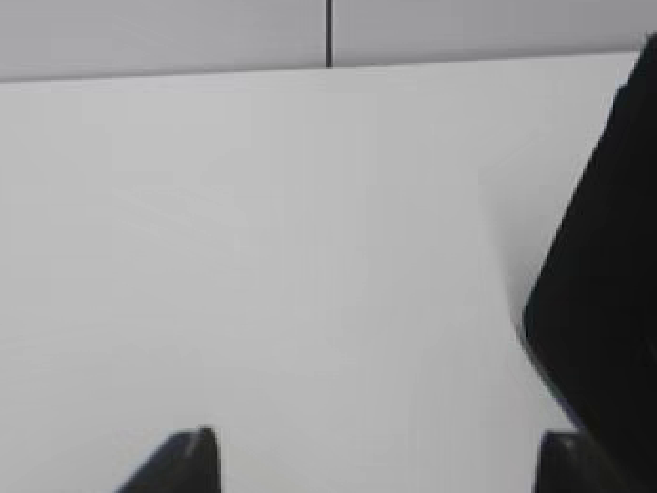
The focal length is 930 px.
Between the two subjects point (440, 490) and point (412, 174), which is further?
point (412, 174)

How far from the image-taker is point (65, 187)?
25.31 inches

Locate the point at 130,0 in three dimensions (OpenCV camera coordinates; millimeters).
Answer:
(-142, -176, 680)

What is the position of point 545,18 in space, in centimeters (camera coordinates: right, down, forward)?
(16.6, -17.5, 71.1)

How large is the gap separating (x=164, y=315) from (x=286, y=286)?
2.86 inches

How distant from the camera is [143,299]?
55.6 cm

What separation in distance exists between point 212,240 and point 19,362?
13.6 cm

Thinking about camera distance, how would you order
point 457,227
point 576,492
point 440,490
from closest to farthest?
point 576,492
point 440,490
point 457,227

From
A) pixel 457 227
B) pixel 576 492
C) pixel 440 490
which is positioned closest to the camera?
pixel 576 492

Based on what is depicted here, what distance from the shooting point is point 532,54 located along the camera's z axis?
73.3cm

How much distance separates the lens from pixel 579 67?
2.366ft

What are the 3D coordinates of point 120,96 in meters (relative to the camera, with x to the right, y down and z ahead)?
(-0.159, -0.116, 0.726)

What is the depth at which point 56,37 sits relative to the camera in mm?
695

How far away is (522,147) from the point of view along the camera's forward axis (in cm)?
64.8

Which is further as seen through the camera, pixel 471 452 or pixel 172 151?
pixel 172 151

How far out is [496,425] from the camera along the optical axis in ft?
1.552

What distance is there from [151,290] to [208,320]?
1.79 inches

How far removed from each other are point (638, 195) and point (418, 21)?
36.0cm

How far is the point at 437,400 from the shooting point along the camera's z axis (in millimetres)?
488

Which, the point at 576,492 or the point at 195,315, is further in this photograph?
the point at 195,315

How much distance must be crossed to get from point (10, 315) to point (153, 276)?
3.28 inches

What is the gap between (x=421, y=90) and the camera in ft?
2.332

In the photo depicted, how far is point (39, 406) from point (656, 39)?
0.353 metres
